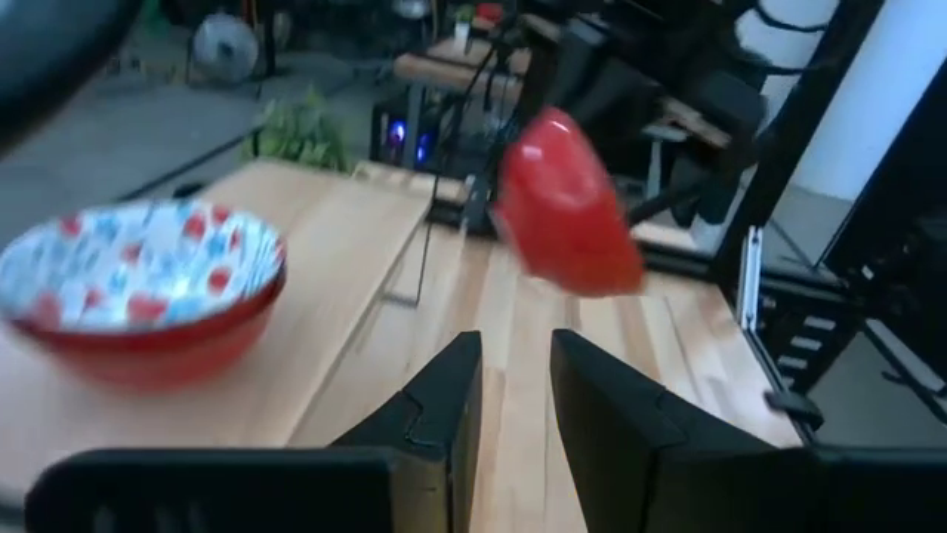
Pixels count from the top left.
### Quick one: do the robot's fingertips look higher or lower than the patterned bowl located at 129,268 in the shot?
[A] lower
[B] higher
[A] lower

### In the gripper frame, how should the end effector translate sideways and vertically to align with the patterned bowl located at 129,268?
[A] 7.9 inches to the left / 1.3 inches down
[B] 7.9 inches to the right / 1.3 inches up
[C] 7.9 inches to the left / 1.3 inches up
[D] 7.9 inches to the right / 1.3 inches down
[A] 7.9 inches to the left / 1.3 inches down

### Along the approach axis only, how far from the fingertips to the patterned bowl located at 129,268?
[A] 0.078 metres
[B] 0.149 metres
[B] 0.149 metres

